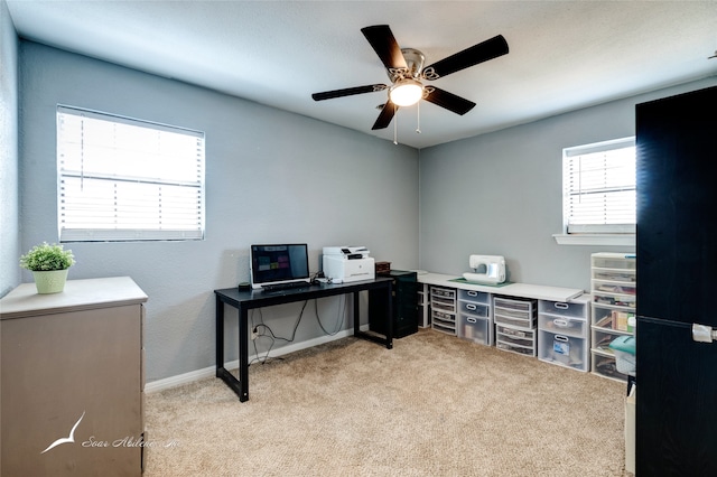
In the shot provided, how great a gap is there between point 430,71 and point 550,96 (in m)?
1.68

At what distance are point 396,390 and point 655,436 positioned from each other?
151 cm

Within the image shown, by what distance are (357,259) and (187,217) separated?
1.59 metres

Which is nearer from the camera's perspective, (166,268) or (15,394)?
(15,394)

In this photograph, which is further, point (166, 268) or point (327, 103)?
point (327, 103)

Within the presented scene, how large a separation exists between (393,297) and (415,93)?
7.46 ft

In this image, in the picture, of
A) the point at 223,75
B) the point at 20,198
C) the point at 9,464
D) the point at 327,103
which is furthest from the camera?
the point at 327,103

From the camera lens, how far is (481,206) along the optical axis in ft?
13.2

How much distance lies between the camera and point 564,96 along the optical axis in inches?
114

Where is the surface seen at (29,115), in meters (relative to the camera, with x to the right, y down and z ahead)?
(-2.07, -0.77, 2.04)

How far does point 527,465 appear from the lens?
5.51 feet

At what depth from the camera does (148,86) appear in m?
2.46

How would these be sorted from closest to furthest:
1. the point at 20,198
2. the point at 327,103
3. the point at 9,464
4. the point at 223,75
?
1. the point at 9,464
2. the point at 20,198
3. the point at 223,75
4. the point at 327,103

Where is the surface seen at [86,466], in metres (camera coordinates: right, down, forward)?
(-1.18, 0.99, 1.40)

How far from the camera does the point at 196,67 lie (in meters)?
2.37

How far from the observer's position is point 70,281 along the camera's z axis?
208 cm

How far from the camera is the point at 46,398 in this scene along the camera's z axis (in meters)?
1.33

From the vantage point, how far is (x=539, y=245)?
3547mm

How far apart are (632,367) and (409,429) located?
1269mm

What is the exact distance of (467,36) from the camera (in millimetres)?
2002

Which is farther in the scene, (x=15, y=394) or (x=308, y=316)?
(x=308, y=316)

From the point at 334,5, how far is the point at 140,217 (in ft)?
6.64

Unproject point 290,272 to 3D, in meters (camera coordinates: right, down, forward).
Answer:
(-0.64, 0.32, 3.06)
